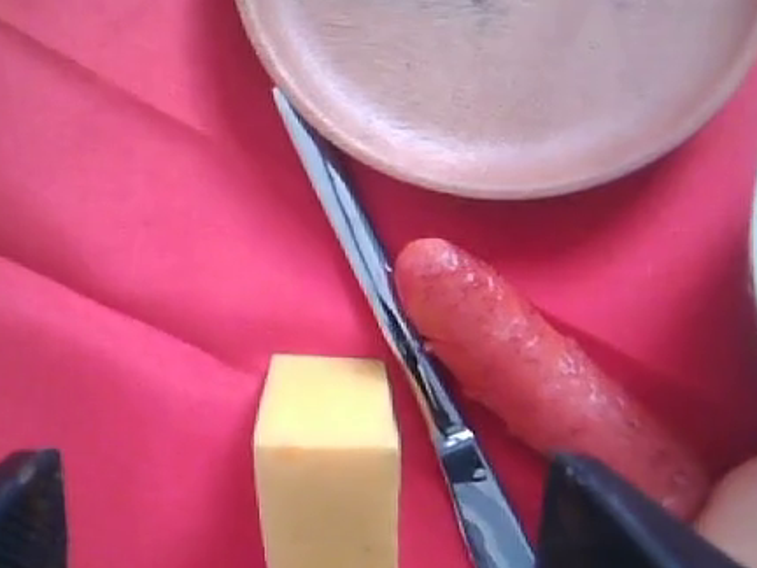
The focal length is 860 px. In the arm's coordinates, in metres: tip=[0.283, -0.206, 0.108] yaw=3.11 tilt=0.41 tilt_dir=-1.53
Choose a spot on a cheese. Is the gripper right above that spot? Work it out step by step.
Cheese: at (325, 440)
Going straight down, the gripper lands at: (318, 439)
Offset right in the image ≈ 0.002 m
Offset up in the image ≈ 0.000 m
Image right, in the arm's axes = (cos(yaw), sin(yaw)) = (cos(3.11), sin(3.11)) = (-1.000, 0.032)
Image up, in the arm's axes = (-sin(yaw), cos(yaw)) = (-0.032, -1.000)
Move = offset right × image right + offset up × image up = 0.002 × (-1.000, 0.032) + 0.000 × (-0.032, -1.000) = (-0.002, 0.000) m
New position = tip + move = (0.283, -0.206) + (-0.002, 0.000) = (0.281, -0.206) m
Length of the move = √((-0.002)² + 0.000²) = 0.002 m
Lined up (within 0.02 m)? 0.002 < 0.02, so yes
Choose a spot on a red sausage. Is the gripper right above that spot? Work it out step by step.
Red sausage: at (516, 365)
Going straight down, the gripper lands at: (318, 439)
Offset right in the image ≈ 0.050 m
Offset up in the image ≈ 0.017 m
Image right, in the arm's axes = (cos(yaw), sin(yaw)) = (cos(3.11), sin(3.11)) = (-1.000, 0.032)
Image up, in the arm's axes = (-sin(yaw), cos(yaw)) = (-0.032, -1.000)
Move = offset right × image right + offset up × image up = 0.050 × (-1.000, 0.032) + 0.017 × (-0.032, -1.000) = (-0.051, -0.015) m
New position = tip + move = (0.283, -0.206) + (-0.051, -0.015) = (0.232, -0.221) m
Length of the move = √((-0.051)² + (-0.015)²) = 0.053 m
Lined up (within 0.02 m)? 0.053 ≥ 0.02, so no
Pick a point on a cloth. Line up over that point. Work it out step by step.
Cloth: at (86, 248)
Going straight down, the gripper lands at: (318, 439)
Offset right in the image ≈ -0.067 m
Offset up in the image ≈ 0.049 m
Image right, in the arm's axes = (cos(yaw), sin(yaw)) = (cos(3.11), sin(3.11)) = (-1.000, 0.032)
Image up, in the arm's axes = (-sin(yaw), cos(yaw)) = (-0.032, -1.000)
Move = offset right × image right + offset up × image up = -0.067 × (-1.000, 0.032) + 0.049 × (-0.032, -1.000) = (0.065, -0.051) m
New position = tip + move = (0.283, -0.206) + (0.065, -0.051) = (0.348, -0.257) m
Length of the move = √(0.065² + (-0.051)²) = 0.083 m
Lined up already (within 0.02 m)? 0.083 ≥ 0.02, so no
